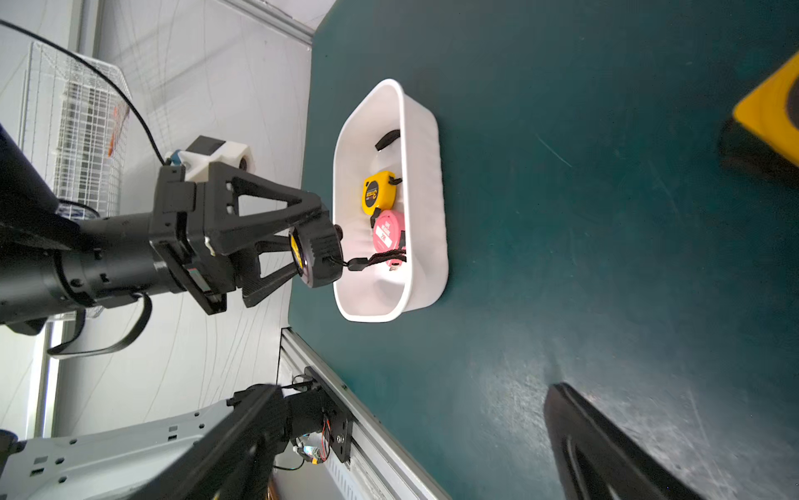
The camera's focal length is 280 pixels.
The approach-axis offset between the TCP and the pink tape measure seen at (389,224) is 267 mm.
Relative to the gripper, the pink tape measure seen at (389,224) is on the left.
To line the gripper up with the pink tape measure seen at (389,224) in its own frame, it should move 23 mm left and 50 mm down.
